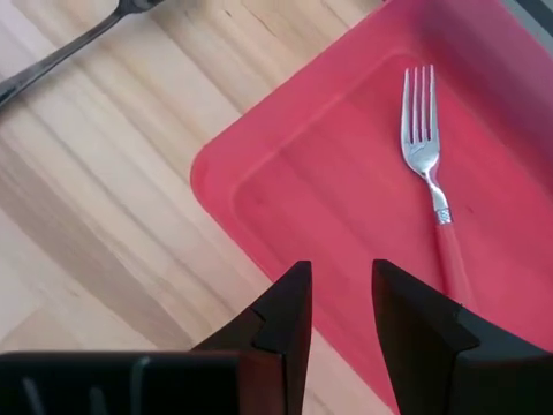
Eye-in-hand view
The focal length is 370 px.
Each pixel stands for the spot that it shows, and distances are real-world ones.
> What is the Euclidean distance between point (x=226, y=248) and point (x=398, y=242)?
Roughly 0.107 m.
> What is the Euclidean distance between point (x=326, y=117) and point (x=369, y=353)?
Roughly 0.151 m.
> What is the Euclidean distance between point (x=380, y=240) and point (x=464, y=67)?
Roughly 0.123 m.
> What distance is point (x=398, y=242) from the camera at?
Close to 0.232 m.
